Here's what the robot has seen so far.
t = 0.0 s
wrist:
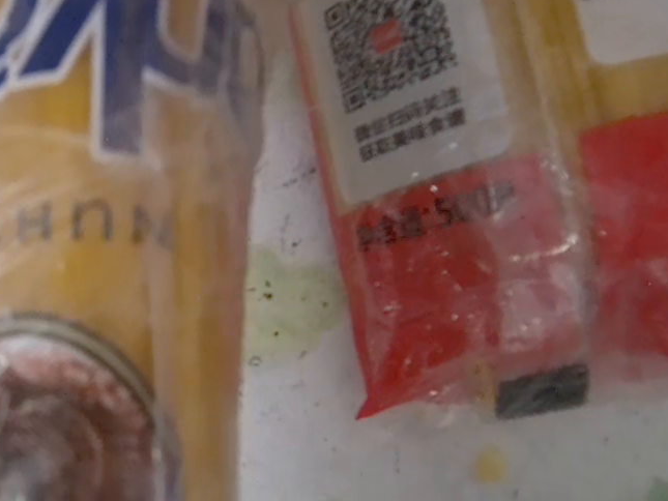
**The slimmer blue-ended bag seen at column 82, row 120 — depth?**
5.8 cm

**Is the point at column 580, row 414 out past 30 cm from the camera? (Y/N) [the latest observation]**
N

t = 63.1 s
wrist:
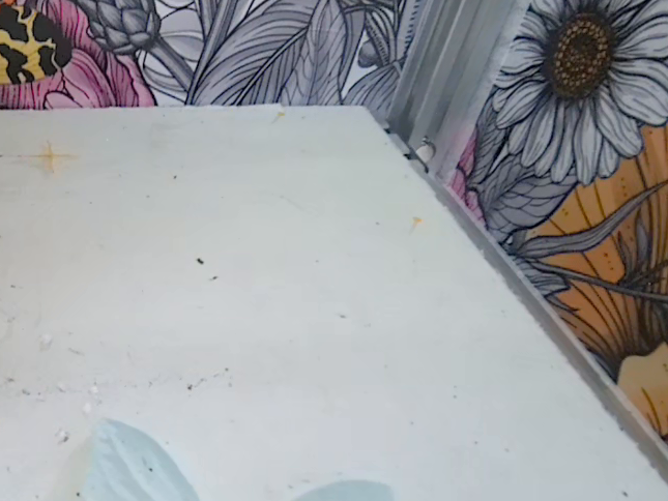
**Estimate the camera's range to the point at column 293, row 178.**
39.9 cm

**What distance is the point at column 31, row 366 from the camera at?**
24.4 cm

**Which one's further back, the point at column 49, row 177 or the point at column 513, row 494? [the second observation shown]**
The point at column 49, row 177

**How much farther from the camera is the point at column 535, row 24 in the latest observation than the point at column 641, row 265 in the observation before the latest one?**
30.8 cm

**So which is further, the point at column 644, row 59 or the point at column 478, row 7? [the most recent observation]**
The point at column 478, row 7

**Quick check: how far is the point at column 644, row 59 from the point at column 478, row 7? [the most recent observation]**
10.2 cm

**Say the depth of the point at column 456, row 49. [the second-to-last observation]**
16.3 cm

